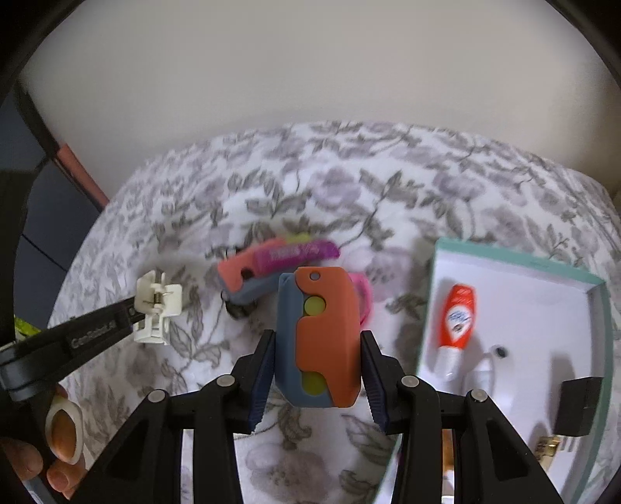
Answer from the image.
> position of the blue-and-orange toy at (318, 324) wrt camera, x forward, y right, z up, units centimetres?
(11.0, 0.2, -2.4)
